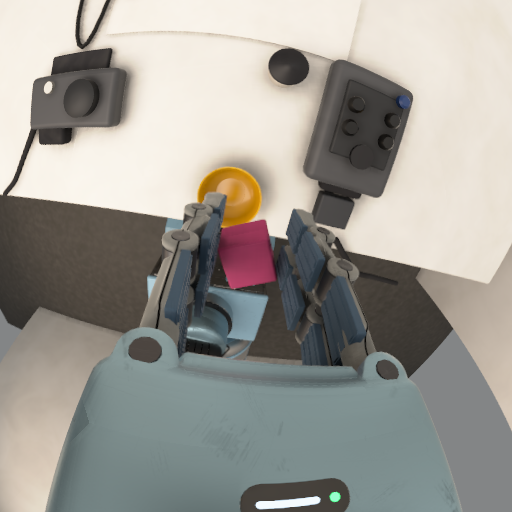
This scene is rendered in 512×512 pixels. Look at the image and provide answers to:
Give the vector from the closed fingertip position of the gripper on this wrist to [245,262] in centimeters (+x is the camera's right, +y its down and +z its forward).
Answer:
(-0.5, 0.9, 0.8)

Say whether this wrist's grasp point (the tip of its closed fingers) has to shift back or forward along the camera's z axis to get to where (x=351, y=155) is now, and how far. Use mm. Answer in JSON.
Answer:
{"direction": "forward", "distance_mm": 201}

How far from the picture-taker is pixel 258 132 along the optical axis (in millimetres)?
387

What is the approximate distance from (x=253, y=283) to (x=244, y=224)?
4.2cm

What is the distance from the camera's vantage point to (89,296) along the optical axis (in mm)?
1564

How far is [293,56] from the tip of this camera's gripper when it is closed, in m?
0.310

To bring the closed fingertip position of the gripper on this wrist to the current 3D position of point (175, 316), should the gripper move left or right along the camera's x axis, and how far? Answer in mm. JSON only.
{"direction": "left", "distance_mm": 20}

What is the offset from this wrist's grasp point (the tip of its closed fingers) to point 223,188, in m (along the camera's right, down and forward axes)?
(-0.057, -0.117, 0.284)

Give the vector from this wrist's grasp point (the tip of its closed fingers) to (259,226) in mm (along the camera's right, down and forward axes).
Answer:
(4, -15, 17)

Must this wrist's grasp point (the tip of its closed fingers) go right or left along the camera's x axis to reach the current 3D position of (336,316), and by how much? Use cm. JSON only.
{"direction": "right", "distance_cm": 3.1}

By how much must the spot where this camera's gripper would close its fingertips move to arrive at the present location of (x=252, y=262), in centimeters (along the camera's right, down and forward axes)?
(-0.1, 0.9, 0.8)

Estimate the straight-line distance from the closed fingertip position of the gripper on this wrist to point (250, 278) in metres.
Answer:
0.024

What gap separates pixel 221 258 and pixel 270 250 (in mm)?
31

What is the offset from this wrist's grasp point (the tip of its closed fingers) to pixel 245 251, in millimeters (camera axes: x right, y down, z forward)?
(-5, 2, 3)

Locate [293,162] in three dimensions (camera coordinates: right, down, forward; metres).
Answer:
(0.067, -0.167, 0.416)

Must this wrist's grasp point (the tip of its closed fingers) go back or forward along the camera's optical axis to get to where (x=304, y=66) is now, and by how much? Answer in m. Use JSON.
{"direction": "forward", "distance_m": 0.129}

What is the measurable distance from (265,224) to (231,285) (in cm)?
4.8

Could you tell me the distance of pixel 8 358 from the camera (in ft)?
3.659

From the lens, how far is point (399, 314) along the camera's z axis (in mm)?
1729

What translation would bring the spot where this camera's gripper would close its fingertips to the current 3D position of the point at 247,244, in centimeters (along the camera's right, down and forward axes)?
(-0.4, -0.2, 0.1)
